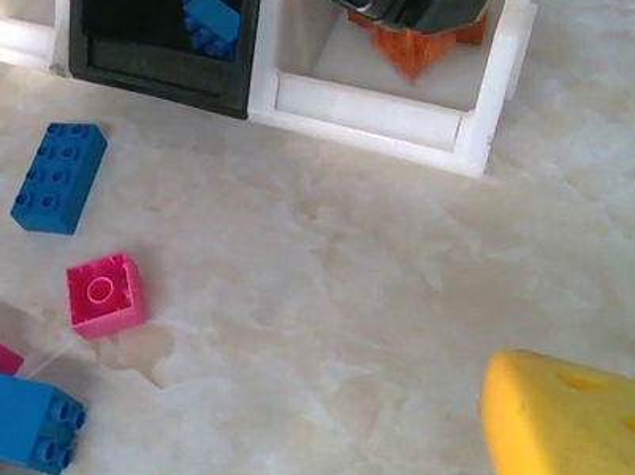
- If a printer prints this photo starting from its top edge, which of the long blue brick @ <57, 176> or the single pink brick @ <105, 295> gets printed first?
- the long blue brick
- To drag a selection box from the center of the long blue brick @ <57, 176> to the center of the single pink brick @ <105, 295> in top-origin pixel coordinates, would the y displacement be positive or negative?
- positive
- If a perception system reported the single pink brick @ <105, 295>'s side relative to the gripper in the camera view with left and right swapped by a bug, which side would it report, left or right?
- right
